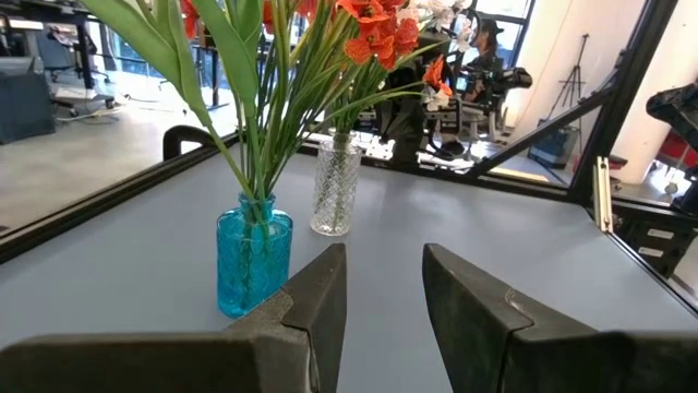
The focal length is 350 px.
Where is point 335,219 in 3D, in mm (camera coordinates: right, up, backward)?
(-22, -26, -459)

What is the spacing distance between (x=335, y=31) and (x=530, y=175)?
69.6 cm

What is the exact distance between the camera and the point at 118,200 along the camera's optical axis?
17.82 inches

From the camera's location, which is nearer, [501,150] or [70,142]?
[501,150]

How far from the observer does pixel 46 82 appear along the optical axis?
107.71 inches

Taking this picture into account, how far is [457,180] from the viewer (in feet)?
2.424

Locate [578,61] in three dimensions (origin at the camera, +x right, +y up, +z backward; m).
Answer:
(2.610, 1.593, -4.036)

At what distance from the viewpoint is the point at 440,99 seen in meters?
0.542

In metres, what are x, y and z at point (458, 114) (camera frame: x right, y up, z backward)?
(0.160, 0.129, -0.533)

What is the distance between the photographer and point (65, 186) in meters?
2.119

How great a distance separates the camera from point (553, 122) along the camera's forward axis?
68.6cm

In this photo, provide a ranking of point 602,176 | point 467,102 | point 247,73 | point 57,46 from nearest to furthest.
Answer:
1. point 247,73
2. point 467,102
3. point 602,176
4. point 57,46

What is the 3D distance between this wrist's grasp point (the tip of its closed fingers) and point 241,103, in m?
0.186

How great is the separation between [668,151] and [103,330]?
5395 mm

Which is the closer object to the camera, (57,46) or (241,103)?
(241,103)

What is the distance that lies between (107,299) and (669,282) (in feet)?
2.203

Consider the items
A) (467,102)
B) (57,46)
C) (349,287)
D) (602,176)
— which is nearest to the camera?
(349,287)

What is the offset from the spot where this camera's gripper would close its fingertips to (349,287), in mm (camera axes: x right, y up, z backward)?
(-13, -73, -262)

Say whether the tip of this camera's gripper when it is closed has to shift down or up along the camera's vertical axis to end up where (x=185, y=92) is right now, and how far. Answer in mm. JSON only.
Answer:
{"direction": "up", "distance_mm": 87}

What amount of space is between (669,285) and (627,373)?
0.593 meters

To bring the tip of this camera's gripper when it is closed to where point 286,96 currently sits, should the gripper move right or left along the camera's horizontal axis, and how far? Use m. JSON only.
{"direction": "left", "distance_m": 0.058}

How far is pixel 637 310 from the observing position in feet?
1.345

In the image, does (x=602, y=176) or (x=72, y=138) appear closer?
(x=602, y=176)

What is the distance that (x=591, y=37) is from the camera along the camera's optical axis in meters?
3.935

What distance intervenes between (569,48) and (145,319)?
194.20 inches

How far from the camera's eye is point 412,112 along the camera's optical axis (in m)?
0.562

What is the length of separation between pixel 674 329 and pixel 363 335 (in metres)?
0.357
